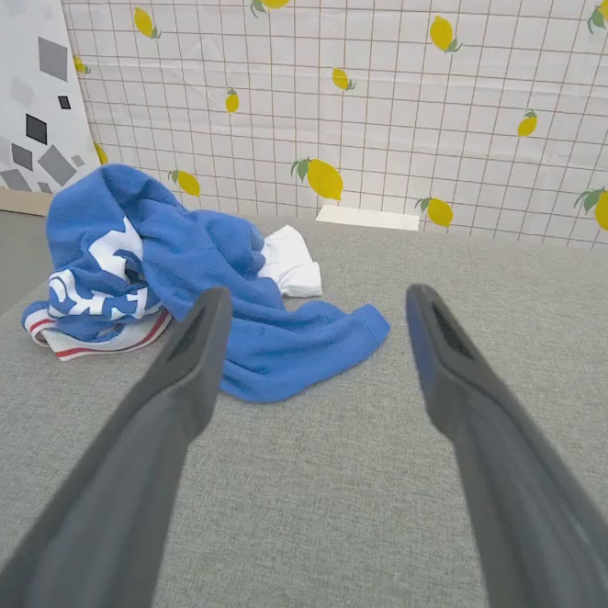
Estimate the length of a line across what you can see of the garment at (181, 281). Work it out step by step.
Real span ≈ 23.6 cm
Endpoints: (47, 227), (368, 356)
Apparent span = √((368 - 47)² + (356 - 227)²) = 346 px
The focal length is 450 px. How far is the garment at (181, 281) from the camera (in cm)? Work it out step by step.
Depth = focal length · real span / apparent span = 450 · 23.6 / 346 = 30.7 cm
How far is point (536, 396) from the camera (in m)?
0.27
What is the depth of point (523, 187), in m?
0.89
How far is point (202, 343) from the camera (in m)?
0.09
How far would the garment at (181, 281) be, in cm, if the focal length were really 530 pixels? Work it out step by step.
Depth = focal length · real span / apparent span = 530 · 23.6 / 346 = 36.2 cm
